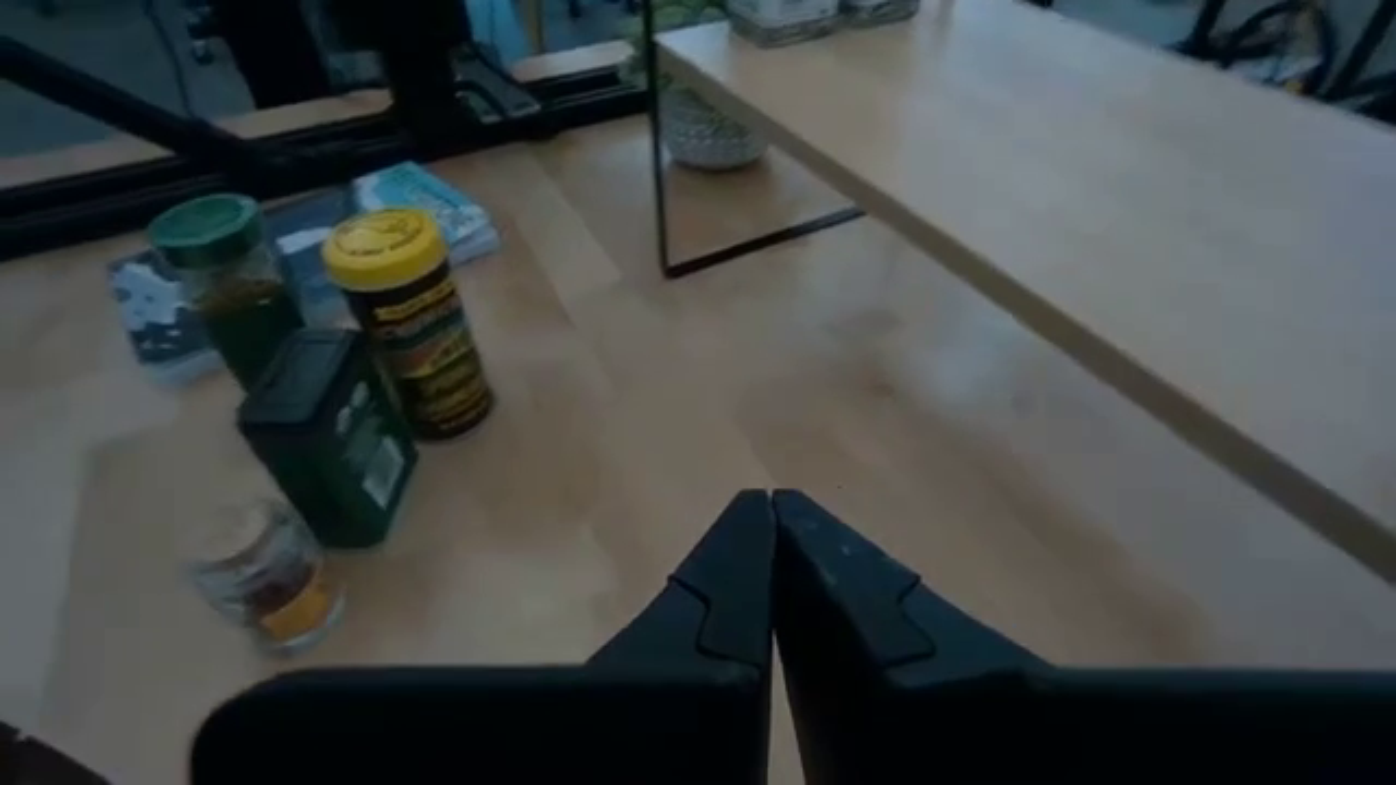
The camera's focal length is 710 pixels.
need width of the yellow-lidded jar at column 384, row 249
Use cm. Digits only.
=> 4.2
What's the real length of the yellow-lidded jar at column 384, row 249, longest dimension? Use cm. Digits only.
=> 11.2
If I'm looking through this camera, how far away is the yellow-lidded jar at column 384, row 249? Use cm. Digits only.
=> 29.2
